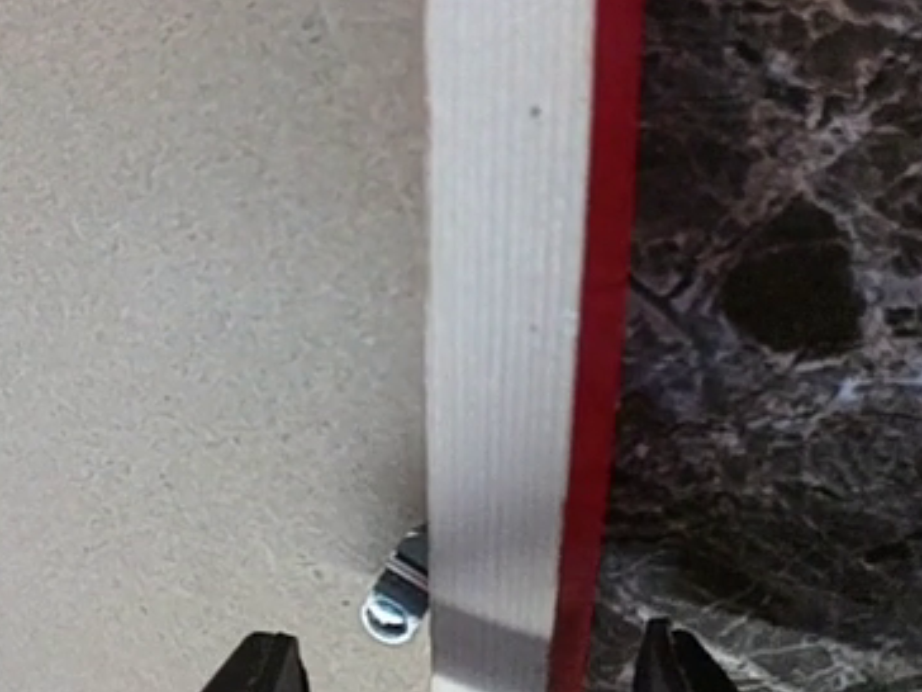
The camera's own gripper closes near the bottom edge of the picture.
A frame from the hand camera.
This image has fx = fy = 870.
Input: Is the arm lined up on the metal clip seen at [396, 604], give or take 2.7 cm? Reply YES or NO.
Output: YES.
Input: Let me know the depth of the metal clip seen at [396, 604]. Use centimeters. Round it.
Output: 11 cm.
